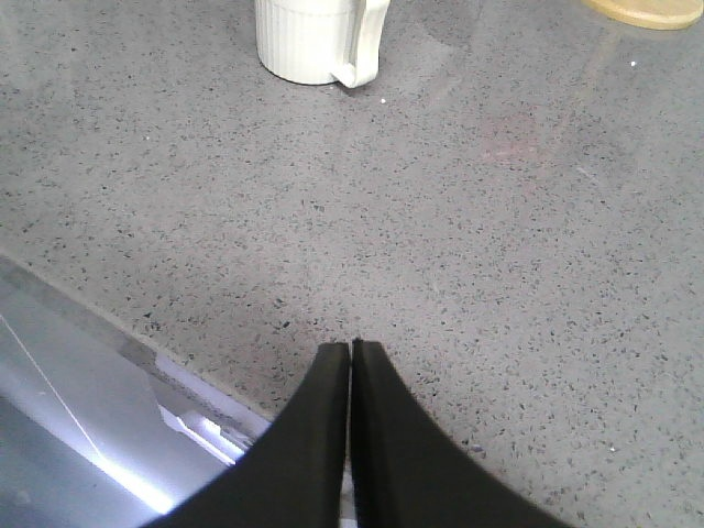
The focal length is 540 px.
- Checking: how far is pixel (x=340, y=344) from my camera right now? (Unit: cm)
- Around 11.2 centimeters.
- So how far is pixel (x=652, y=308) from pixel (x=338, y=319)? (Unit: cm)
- Around 17.2 centimeters.
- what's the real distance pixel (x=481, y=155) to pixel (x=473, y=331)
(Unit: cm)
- Around 13.9 centimeters.
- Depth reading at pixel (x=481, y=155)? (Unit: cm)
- Around 36.0 centimeters.
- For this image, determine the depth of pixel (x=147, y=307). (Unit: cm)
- Around 26.3 centimeters.
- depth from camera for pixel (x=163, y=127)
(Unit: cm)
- Around 34.3 centimeters.
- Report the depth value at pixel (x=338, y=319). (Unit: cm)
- Around 26.7 centimeters.
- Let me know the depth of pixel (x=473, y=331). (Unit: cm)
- Around 27.2 centimeters.
